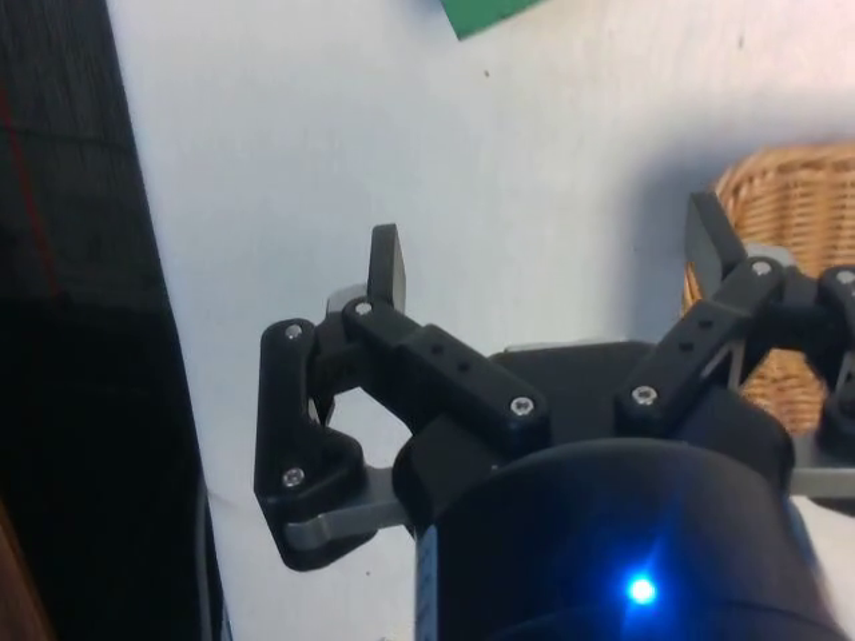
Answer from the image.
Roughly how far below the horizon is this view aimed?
53°

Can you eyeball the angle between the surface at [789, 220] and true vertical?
88°

